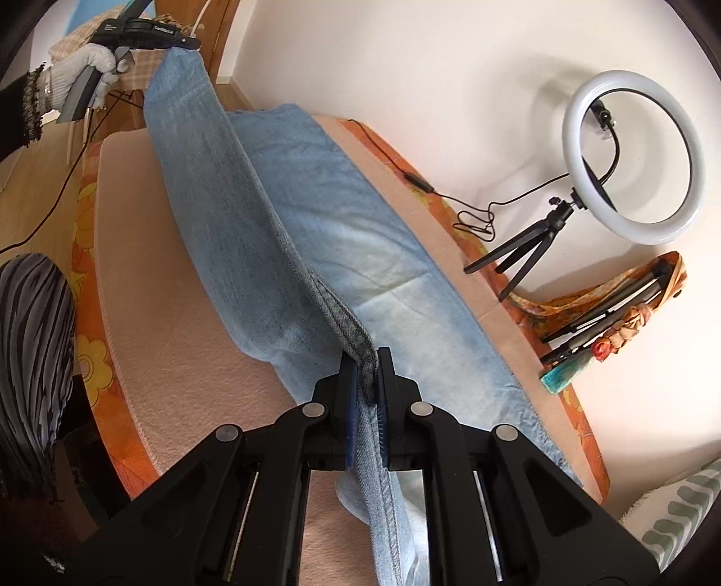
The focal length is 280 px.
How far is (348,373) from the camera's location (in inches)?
3.82

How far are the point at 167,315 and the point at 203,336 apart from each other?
0.135ft

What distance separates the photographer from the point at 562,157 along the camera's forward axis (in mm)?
350

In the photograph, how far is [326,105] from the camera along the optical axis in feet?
2.435

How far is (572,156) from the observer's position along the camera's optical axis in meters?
0.274

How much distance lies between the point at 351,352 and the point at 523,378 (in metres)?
0.376

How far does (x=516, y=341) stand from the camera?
400 mm

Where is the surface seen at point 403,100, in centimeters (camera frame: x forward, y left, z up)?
(55.0, -10.0, 43.8)

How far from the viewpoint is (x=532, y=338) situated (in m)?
0.438

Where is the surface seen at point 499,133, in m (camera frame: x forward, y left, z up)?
(0.424, -0.262, 0.287)

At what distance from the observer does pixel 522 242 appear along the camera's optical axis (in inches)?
14.71

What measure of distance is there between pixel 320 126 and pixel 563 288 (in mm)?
565

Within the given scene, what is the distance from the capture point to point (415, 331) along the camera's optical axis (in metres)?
0.316

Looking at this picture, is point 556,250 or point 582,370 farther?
point 556,250

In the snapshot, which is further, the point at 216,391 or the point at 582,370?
the point at 582,370

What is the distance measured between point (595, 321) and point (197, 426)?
566mm

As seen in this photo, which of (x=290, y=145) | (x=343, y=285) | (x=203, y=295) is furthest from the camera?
(x=290, y=145)
